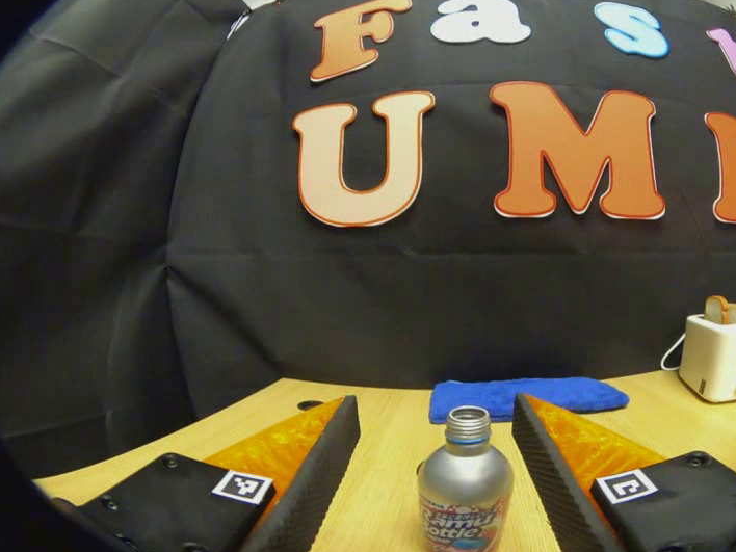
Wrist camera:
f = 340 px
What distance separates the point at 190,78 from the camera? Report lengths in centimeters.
I'd estimate 65.1 centimeters.
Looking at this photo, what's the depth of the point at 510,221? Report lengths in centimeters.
Estimated at 54.1 centimeters.
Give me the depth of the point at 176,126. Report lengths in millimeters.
660 millimeters or so.
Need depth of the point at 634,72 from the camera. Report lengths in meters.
It's about 0.424 meters away.
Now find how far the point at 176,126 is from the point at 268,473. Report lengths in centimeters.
roughly 88.2 centimeters
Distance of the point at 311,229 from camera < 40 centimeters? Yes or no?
No
